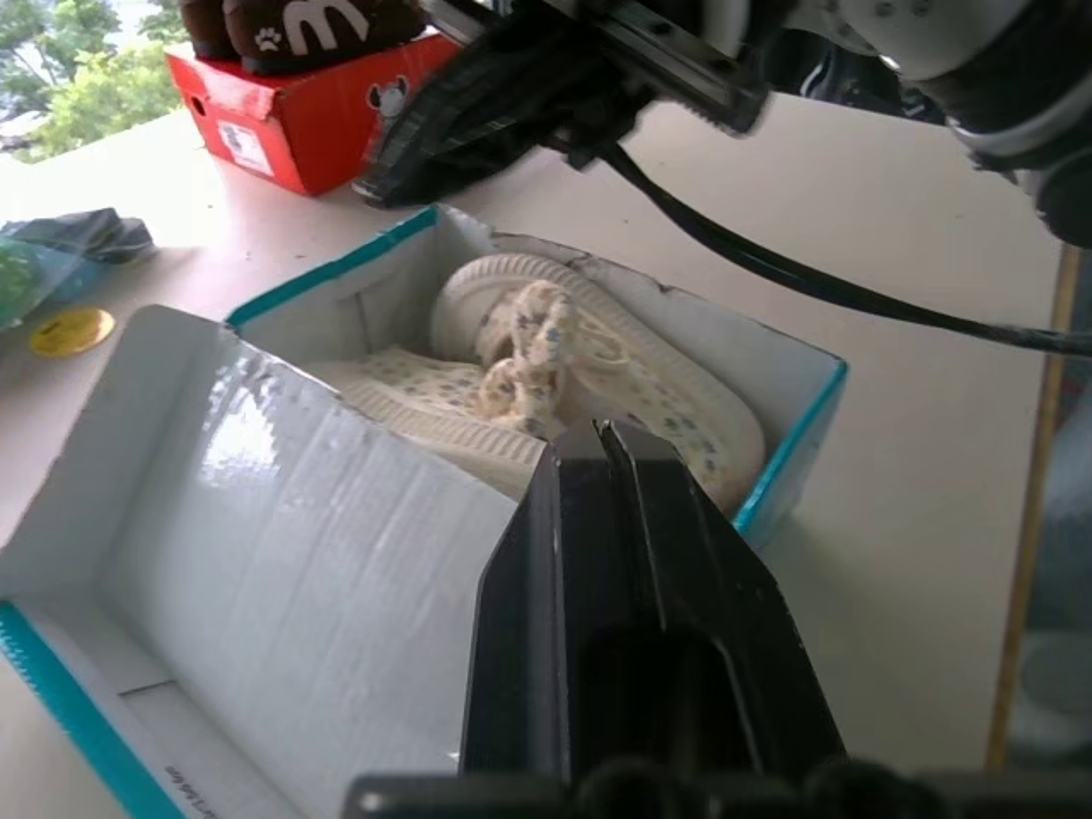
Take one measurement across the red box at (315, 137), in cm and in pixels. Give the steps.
Real size ≈ 8.8 cm
Endpoints: (313, 72), (318, 193)
Size in pixels = √((318 - 313)² + (193 - 72)²) = 121 px
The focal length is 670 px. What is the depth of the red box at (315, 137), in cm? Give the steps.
Distance = focal length × real size / size in pixels = 670 × 8.8 / 121 = 48.7 cm
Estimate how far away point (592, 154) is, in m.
0.180
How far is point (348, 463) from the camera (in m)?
0.226
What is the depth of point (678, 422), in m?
0.264
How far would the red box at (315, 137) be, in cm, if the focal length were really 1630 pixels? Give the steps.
Distance = focal length × real size / size in pixels = 1630 × 8.8 / 121 = 118.5 cm
